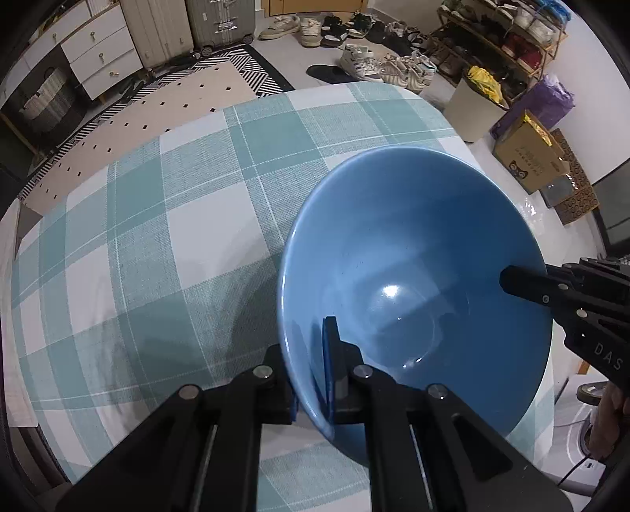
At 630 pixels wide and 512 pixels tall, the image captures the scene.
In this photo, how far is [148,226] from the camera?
0.570 feet

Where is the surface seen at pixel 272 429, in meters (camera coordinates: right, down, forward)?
(-0.030, 0.125, 0.146)

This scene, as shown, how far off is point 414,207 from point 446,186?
1.02 inches

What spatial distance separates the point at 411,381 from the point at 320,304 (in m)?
0.089

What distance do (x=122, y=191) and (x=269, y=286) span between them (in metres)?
0.182

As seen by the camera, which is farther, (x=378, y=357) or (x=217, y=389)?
(x=378, y=357)

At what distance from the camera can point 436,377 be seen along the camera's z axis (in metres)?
0.137

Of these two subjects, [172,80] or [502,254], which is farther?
[172,80]

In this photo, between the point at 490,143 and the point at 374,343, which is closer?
the point at 374,343

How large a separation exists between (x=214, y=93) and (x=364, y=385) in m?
1.091

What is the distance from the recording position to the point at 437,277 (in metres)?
0.162

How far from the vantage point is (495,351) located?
0.397ft

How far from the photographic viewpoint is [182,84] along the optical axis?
30.56 inches

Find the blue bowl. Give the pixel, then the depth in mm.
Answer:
(414, 252), 161 mm

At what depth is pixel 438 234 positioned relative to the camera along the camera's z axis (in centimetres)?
15.5

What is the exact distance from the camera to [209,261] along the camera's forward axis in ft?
0.567

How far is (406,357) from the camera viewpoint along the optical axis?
0.498ft

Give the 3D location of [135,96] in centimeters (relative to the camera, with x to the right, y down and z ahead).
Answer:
(-89.2, -82.6, 74.9)
